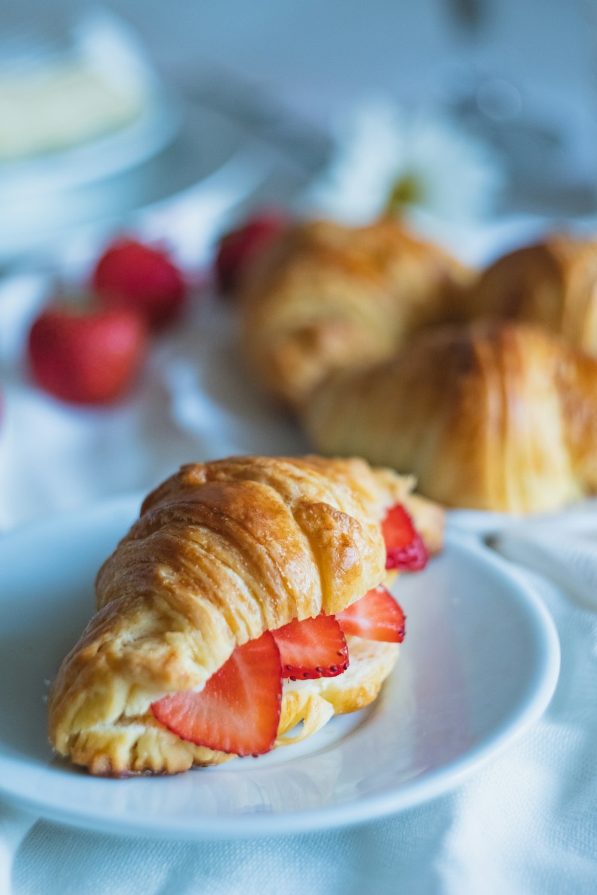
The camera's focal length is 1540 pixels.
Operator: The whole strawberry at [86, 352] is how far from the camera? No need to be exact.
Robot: 570 millimetres.
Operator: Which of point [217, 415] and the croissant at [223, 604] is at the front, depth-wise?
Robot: The croissant at [223, 604].
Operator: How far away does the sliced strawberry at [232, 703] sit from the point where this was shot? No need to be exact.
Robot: 343 millimetres.
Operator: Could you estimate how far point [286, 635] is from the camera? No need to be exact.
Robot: 356 millimetres.
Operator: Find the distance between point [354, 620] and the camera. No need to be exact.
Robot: 375 millimetres.
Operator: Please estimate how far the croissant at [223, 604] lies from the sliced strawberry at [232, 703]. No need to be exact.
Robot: 22 millimetres.
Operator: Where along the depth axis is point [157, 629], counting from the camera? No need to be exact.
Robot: 344 millimetres.
